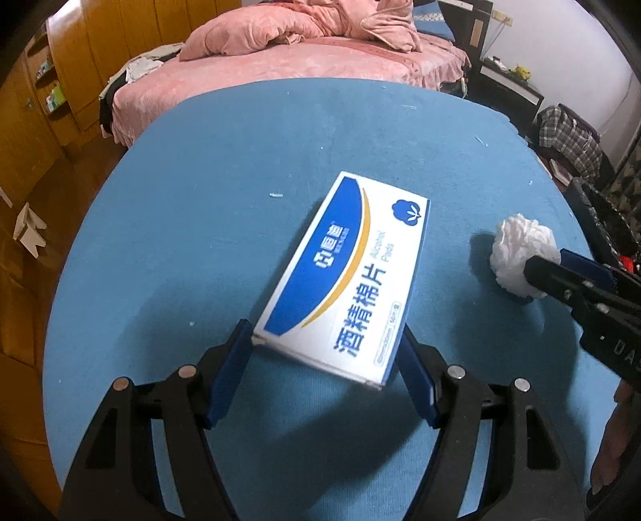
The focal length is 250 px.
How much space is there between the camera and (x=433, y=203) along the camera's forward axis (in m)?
0.168

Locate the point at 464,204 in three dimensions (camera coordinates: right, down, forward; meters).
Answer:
(0.113, -0.047, 0.170)

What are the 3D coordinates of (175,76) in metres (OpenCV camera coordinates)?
(-0.489, -0.622, 0.529)

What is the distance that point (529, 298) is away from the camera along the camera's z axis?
0.130m

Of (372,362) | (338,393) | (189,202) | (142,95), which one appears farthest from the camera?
(142,95)

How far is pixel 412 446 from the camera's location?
0.091m

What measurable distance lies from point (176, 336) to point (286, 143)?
0.179 meters

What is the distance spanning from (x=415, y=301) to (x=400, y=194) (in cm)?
6.1

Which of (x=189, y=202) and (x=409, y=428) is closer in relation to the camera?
(x=409, y=428)

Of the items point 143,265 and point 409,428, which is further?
point 143,265

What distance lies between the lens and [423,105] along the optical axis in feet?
0.861

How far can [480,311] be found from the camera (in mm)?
127

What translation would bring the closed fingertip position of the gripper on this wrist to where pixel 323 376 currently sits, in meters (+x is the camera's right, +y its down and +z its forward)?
(0.001, 0.020, -0.020)

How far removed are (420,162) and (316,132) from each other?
0.334 ft

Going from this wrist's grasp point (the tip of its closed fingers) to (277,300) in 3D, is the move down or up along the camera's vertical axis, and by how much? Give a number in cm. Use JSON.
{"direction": "up", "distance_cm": 1.9}

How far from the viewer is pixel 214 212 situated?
0.162 m

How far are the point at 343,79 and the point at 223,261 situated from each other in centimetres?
33.6

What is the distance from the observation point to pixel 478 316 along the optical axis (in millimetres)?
125

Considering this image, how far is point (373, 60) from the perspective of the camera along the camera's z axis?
1.839 ft

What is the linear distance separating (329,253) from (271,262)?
0.150ft

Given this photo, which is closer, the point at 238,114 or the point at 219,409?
the point at 219,409

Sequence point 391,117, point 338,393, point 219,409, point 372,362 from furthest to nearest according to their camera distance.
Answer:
point 391,117
point 338,393
point 372,362
point 219,409

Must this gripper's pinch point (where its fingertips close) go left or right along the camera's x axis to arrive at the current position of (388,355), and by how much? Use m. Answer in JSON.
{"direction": "right", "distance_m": 0.026}

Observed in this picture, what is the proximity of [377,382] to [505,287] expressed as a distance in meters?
0.111

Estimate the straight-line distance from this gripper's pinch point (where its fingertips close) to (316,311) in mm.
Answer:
37

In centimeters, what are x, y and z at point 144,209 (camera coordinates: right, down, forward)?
(-15.4, -4.7, 16.8)

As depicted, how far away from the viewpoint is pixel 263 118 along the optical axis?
0.233 m
